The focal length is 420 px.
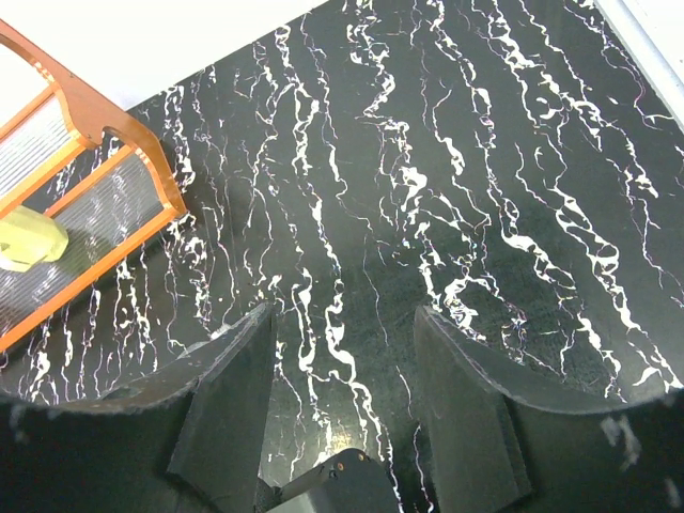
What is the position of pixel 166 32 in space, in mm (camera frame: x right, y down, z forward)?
(-275, -349, 633)

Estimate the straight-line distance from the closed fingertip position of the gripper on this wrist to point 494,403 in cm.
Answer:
8.5

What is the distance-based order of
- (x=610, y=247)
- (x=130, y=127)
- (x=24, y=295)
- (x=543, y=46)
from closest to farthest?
(x=610, y=247)
(x=543, y=46)
(x=130, y=127)
(x=24, y=295)

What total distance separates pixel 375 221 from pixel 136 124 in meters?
0.42

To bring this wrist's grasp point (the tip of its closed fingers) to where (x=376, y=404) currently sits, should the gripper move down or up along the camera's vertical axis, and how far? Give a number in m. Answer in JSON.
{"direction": "down", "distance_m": 0.129}

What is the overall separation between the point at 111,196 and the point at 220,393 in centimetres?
70.7

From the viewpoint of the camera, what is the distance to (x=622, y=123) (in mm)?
427

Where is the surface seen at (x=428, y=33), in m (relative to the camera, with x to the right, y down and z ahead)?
(0.109, -0.302, 0.552)

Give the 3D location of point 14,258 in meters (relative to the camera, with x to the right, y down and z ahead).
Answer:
(-0.460, -0.004, 0.573)

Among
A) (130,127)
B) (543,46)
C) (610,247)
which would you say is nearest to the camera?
(610,247)

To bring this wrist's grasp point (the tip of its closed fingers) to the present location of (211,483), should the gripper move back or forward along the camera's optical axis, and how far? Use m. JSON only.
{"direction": "back", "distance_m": 0.069}

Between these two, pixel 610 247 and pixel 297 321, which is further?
pixel 297 321

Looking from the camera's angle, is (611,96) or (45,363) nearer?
(611,96)

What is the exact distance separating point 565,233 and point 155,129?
63.6 cm

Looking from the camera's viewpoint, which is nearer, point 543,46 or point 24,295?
point 543,46

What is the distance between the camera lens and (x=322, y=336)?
47.7 centimetres

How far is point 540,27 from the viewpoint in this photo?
0.49 metres

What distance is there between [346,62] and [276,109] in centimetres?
12.1

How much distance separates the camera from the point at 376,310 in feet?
1.52

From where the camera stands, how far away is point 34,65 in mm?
494

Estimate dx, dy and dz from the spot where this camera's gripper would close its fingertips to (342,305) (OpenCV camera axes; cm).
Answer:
(-0.3, 3.1, 33.0)

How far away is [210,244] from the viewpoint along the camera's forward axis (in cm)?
57.7

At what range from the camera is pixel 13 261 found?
1.877ft

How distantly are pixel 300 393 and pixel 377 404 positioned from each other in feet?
0.29

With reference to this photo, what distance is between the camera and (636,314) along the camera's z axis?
37.3 centimetres

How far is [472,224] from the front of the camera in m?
0.45

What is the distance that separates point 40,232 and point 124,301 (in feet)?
0.54
